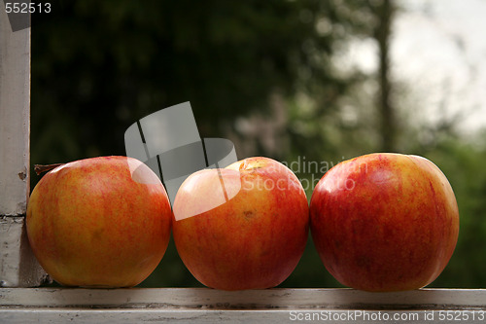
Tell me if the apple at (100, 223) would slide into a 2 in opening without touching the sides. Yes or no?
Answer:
no
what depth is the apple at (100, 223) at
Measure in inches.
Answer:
14.3
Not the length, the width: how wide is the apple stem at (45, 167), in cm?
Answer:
0.3
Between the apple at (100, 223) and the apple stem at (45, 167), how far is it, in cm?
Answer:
6.2
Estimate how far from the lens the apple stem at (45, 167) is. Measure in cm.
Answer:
40.2
